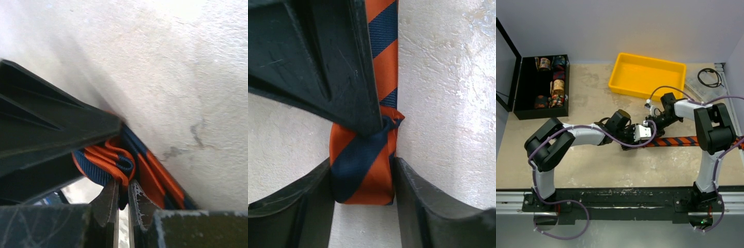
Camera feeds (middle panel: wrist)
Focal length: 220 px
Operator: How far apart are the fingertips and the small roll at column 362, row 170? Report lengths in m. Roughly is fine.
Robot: 0.02
